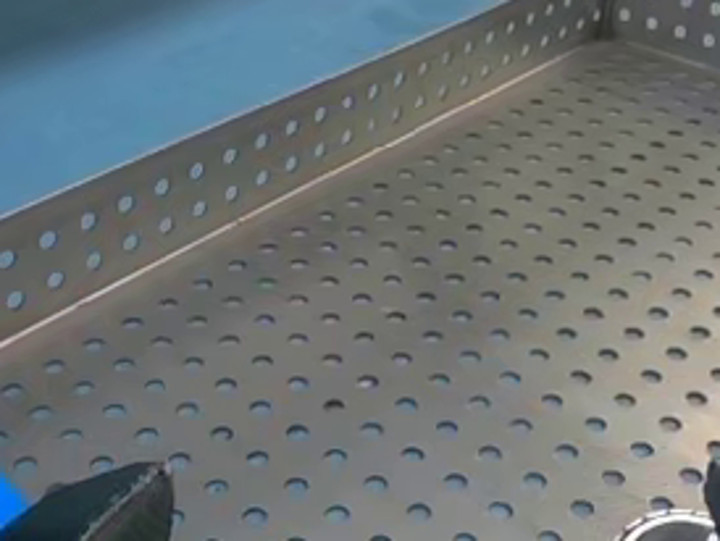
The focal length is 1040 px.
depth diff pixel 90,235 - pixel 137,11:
-217 millimetres
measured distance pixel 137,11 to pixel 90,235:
251 millimetres
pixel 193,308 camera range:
341 millimetres
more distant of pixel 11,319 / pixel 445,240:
pixel 445,240
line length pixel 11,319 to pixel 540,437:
168 millimetres
